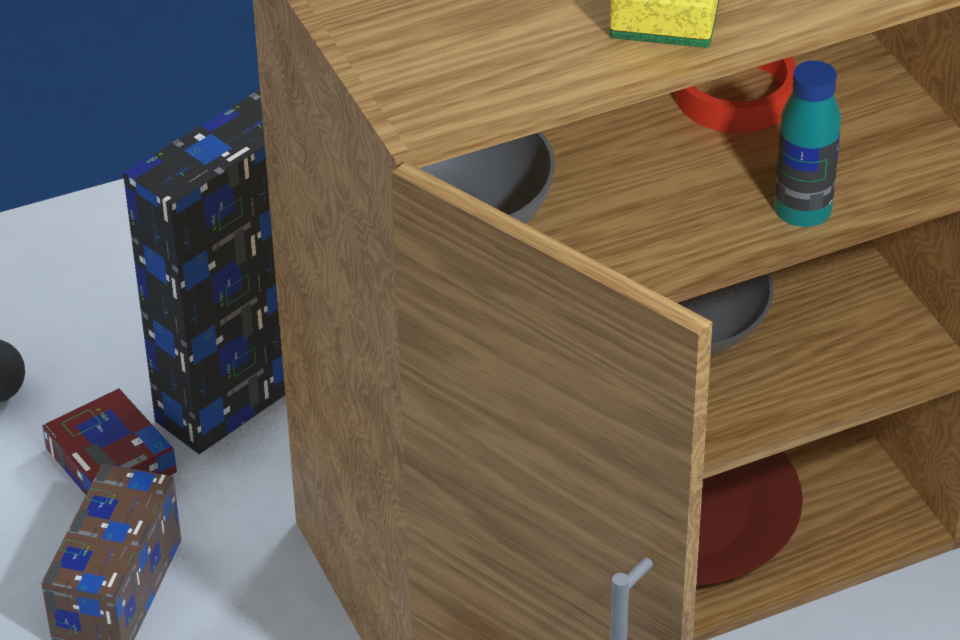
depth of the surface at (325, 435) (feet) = 7
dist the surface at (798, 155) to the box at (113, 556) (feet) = 2
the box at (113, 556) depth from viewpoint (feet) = 7
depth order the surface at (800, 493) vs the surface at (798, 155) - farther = surface at (800, 493)
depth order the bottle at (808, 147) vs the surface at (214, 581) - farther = surface at (214, 581)
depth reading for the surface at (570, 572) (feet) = 6
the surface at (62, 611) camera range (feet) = 7
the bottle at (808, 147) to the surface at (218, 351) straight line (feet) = 2
